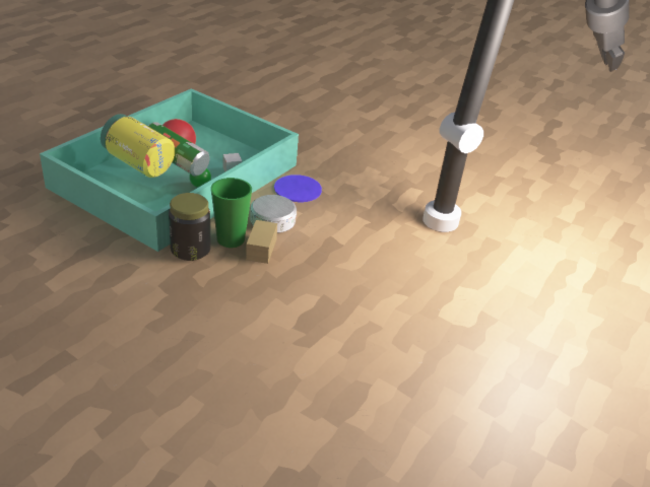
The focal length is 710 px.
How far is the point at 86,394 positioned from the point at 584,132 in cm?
133.8

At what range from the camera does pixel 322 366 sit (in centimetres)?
104.6

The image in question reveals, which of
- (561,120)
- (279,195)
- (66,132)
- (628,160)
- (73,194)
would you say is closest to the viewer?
(73,194)

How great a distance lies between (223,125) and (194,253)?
45.4 centimetres

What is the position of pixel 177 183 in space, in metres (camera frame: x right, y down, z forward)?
(-0.293, -0.120, 1.400)

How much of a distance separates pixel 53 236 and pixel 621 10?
1059mm

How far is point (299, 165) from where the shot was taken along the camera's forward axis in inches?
59.09

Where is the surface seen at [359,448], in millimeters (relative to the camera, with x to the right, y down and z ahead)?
(45, 272, 934)

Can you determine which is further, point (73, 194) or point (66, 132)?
point (66, 132)

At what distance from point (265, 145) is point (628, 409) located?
873mm

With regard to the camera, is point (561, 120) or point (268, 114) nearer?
point (268, 114)

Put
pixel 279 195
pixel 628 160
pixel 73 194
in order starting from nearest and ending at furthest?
pixel 73 194 < pixel 279 195 < pixel 628 160

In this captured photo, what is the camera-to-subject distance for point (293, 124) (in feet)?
5.409

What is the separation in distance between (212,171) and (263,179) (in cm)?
11.2

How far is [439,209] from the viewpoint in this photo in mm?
1338

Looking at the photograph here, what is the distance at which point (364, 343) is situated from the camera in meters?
1.093

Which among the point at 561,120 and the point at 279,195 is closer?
the point at 279,195

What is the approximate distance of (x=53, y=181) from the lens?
132.3 centimetres

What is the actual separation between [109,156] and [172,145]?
21.2 centimetres

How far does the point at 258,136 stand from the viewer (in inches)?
59.57

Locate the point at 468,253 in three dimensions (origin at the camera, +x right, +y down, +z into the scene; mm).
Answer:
(266, 18, 1305)

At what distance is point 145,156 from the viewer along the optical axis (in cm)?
126.3

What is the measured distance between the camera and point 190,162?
132.0cm
